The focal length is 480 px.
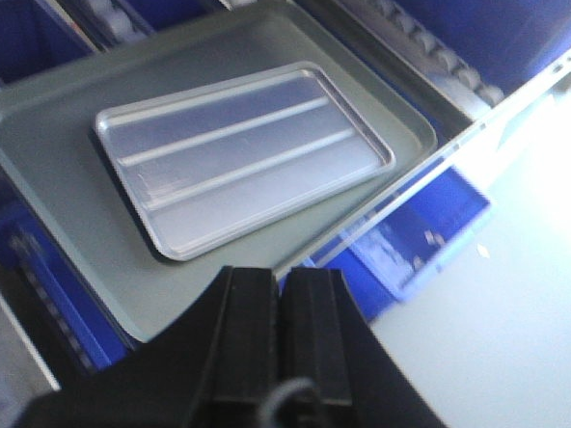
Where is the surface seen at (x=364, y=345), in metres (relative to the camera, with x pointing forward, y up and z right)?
(0.090, -0.024, 0.014)

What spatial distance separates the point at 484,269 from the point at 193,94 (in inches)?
46.32

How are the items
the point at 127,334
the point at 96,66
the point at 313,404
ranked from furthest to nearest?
1. the point at 96,66
2. the point at 127,334
3. the point at 313,404

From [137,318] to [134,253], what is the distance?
0.162 feet

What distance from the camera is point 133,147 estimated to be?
1.286 ft

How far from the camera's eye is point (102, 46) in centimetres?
52.7

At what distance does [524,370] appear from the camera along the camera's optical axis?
1240 mm

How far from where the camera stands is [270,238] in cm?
39.0

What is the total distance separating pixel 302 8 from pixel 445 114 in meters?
0.21

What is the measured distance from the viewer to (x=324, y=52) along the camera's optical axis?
1.741 ft

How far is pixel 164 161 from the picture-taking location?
395 mm

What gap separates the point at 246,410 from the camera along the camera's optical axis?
0.08 m

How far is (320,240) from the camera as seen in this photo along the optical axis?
389 millimetres

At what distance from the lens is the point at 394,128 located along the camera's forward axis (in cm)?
49.0

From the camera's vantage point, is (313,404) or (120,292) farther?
(120,292)

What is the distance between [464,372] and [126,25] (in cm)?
110.2

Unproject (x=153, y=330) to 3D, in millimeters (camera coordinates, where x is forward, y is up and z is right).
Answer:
(338, -82, -93)

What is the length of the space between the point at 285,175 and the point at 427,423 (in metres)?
0.36

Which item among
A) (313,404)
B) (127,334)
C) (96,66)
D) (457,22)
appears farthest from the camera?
(457,22)

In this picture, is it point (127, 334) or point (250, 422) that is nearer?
point (250, 422)

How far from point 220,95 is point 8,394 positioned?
294mm

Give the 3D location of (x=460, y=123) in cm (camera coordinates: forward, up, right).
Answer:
(49.7, 9.3, 18.0)

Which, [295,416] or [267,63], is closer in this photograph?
[295,416]
